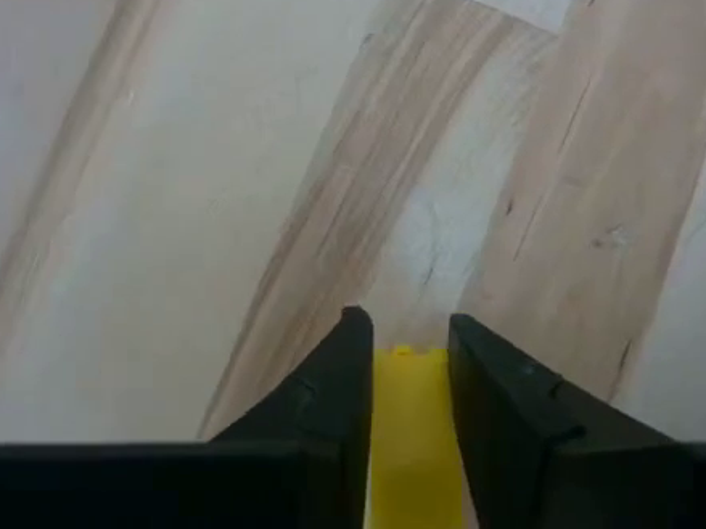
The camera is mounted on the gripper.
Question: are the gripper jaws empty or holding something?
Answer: They have a yellow object between them.

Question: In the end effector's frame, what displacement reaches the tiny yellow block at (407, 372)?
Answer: 2 mm to the left, then 2 mm down, then 11 mm back

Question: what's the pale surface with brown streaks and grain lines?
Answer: A wooden surface, like a tabletop

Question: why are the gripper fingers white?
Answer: They aren't white, they're black.

